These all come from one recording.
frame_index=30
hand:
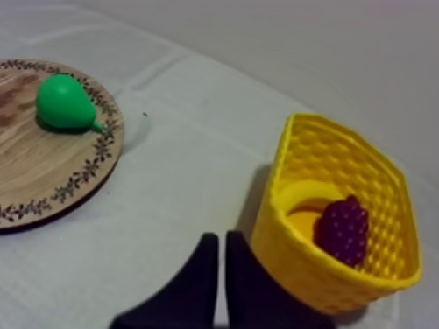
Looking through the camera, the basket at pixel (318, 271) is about 25.1 cm away.
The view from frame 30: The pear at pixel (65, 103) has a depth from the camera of 35.4 cm.
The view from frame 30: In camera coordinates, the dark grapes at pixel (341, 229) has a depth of 36.1 cm.
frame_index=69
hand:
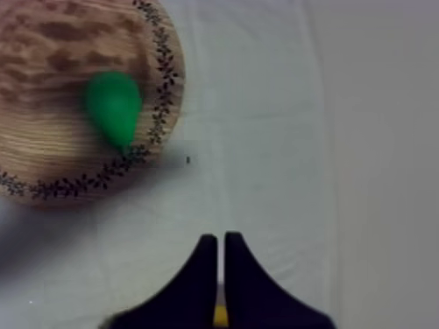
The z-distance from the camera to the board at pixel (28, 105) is 33.2 cm.
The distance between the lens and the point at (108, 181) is 36.7 cm.
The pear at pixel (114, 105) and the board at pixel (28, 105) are 10.8 cm apart.
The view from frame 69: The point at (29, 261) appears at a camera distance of 33.7 cm.
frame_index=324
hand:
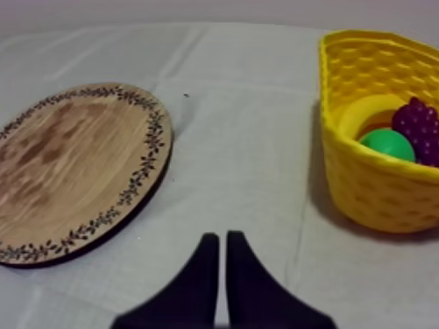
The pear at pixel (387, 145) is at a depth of 28.9 cm.
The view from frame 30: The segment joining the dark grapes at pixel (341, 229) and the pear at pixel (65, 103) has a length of 34.2 cm.
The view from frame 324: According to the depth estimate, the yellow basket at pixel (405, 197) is 23.0 cm from the camera.
